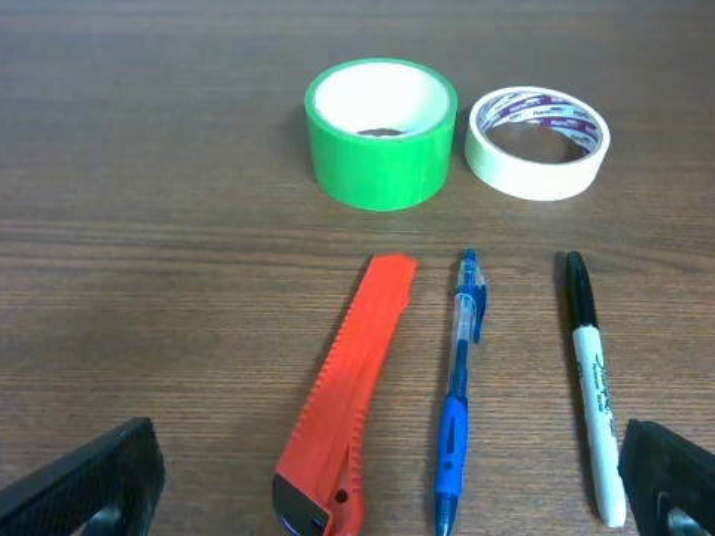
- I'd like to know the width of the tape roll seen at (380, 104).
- 0.081 m
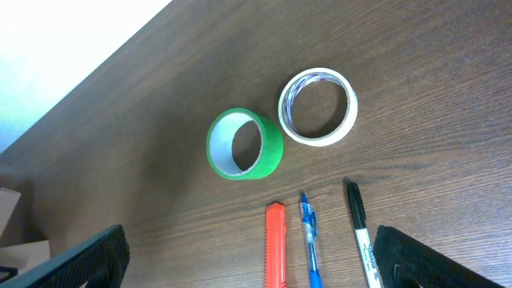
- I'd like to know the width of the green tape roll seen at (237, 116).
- 0.099 m
